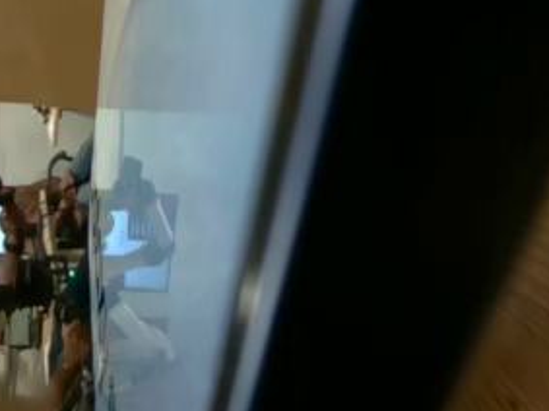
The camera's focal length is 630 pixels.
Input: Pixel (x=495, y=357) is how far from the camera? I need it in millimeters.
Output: 395
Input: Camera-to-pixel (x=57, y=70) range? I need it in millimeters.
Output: 751
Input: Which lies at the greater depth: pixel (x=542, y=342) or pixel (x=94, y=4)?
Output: pixel (x=94, y=4)
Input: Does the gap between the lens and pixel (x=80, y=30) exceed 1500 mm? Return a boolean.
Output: False
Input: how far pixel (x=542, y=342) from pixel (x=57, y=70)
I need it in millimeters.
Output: 613
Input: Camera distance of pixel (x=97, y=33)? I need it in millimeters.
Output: 746
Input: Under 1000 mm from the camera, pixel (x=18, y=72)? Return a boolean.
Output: True
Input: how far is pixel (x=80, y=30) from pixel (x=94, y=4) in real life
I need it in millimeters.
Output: 35
